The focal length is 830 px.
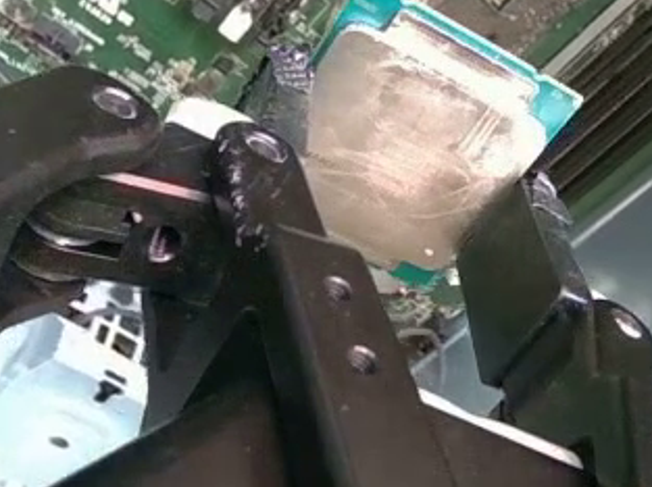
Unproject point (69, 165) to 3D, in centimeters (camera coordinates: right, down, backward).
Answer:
(-2.8, -0.9, -9.2)

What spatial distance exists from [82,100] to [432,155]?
2.56 inches

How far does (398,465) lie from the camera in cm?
7.0

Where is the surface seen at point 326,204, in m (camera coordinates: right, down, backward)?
(0.000, -0.007, -0.152)

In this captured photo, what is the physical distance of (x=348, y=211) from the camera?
15.3cm

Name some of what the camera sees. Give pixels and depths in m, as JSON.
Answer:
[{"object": "silvery chip", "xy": [417, 146], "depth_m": 0.144}]

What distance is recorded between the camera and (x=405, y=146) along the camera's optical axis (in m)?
0.144

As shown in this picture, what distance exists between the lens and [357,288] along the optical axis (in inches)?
3.51

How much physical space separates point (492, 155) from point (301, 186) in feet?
0.159

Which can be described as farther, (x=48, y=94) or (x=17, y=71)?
(x=17, y=71)

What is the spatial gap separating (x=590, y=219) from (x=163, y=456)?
26.4cm

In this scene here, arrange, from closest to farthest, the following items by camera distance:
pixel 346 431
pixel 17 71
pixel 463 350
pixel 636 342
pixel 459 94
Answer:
pixel 346 431
pixel 636 342
pixel 459 94
pixel 17 71
pixel 463 350

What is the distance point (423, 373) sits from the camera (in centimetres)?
34.4

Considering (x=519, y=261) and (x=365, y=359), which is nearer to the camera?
(x=365, y=359)

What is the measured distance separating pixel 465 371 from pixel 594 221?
0.076 meters

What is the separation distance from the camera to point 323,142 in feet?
0.473

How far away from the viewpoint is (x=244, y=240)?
96mm

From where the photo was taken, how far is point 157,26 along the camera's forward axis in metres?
0.269
